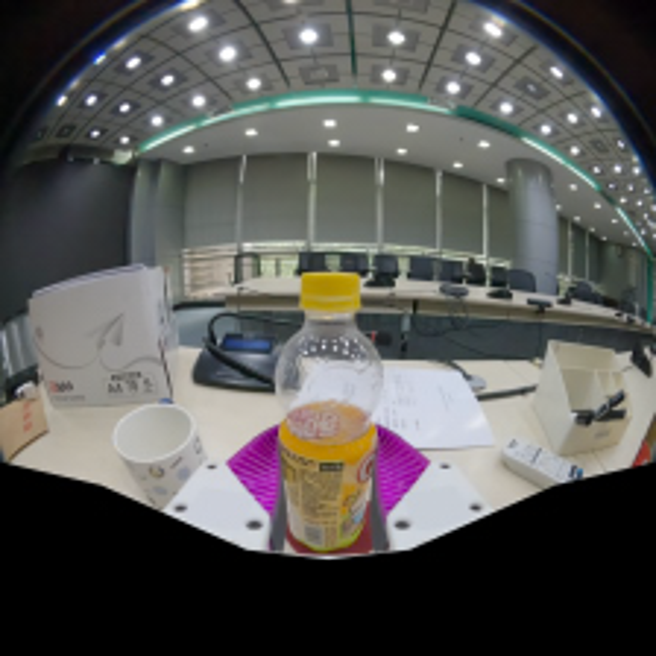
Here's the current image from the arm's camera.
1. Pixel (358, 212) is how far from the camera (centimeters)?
about 466.6cm
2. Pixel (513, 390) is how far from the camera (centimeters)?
about 37.6cm
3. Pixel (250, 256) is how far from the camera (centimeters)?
about 460.7cm
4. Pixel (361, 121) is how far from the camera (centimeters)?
about 279.7cm
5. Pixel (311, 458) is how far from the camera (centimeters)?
about 10.3cm
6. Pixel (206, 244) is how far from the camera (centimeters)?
about 456.2cm
